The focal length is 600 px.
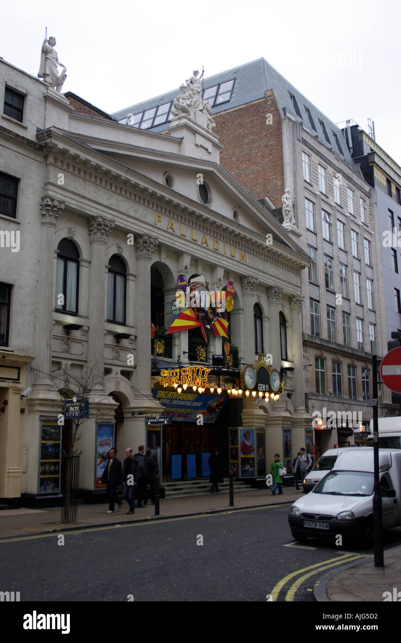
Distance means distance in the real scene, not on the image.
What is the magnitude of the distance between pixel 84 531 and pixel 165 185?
1540cm

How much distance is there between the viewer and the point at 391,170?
182 feet

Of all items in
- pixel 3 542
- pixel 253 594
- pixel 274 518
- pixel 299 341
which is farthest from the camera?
pixel 299 341

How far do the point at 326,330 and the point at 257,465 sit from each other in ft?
44.6

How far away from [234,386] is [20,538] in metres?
15.5

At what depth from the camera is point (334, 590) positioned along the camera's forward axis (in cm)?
775

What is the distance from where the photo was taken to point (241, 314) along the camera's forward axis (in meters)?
30.4

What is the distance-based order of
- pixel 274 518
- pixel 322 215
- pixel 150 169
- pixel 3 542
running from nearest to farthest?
1. pixel 3 542
2. pixel 274 518
3. pixel 150 169
4. pixel 322 215

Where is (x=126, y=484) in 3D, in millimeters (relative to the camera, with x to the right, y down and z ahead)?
(-2188, 4835, 17812)

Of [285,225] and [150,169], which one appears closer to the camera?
[150,169]

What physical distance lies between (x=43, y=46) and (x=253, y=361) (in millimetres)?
16884

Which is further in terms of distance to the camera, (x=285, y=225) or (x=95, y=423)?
(x=285, y=225)

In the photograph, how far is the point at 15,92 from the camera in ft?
66.1

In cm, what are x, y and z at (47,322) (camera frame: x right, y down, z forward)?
(-504, 4, 1981)

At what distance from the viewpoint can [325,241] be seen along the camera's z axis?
41750 mm

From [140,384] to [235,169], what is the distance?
2323 centimetres

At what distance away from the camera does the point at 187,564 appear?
9820mm

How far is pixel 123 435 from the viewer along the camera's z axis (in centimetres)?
2295

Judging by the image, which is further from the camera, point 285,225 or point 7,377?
point 285,225

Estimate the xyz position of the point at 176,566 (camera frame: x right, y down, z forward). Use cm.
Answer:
(-38, 392, 962)

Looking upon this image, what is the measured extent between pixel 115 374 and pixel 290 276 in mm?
15954

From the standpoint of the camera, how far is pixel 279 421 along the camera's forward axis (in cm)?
3180

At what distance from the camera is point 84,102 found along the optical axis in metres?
27.6
